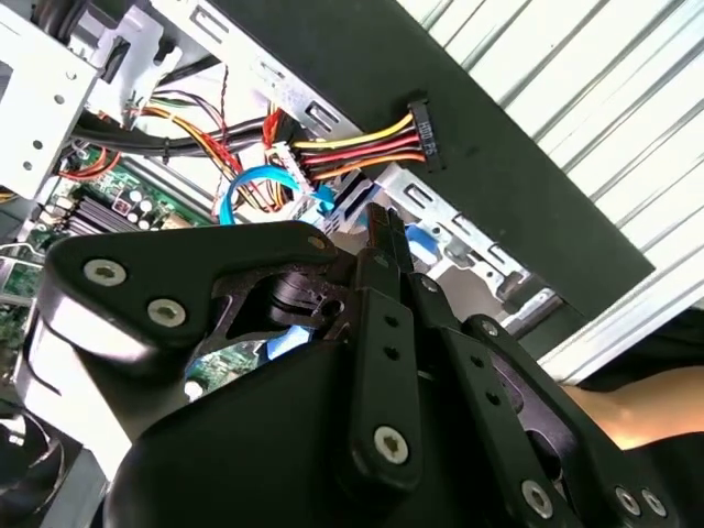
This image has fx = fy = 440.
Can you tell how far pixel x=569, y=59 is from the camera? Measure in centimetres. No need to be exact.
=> It's 30 centimetres away.
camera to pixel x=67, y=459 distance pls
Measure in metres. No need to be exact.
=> It's 0.37 metres away.
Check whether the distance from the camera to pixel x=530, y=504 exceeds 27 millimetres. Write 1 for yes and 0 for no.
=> 1
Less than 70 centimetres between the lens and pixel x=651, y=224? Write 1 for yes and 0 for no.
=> 1
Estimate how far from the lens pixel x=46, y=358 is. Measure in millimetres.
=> Somewhere near 72 millimetres.
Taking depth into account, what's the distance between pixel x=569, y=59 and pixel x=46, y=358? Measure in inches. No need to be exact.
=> 14 inches
